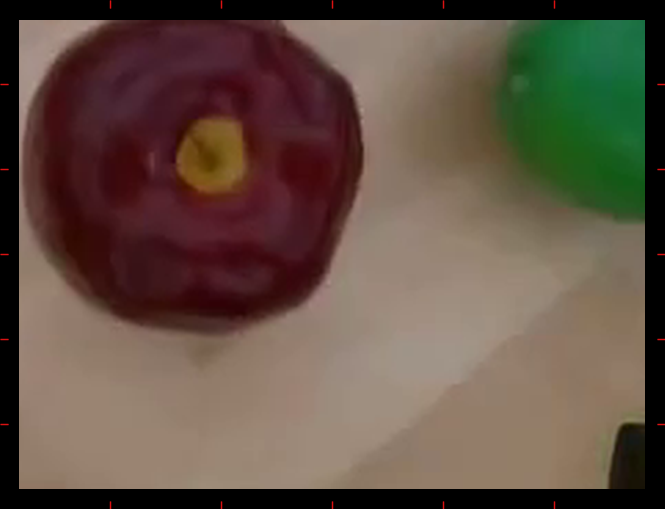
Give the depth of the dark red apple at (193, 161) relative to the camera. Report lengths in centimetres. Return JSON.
{"value_cm": 15.1}
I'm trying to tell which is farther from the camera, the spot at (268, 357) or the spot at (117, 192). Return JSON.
{"value": "spot at (268, 357)"}
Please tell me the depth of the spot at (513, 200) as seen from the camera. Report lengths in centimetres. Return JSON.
{"value_cm": 25.7}
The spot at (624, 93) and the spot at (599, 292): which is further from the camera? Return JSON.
{"value": "spot at (599, 292)"}
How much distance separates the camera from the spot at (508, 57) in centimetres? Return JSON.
{"value_cm": 21.9}
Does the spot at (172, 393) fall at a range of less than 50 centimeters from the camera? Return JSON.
{"value": true}
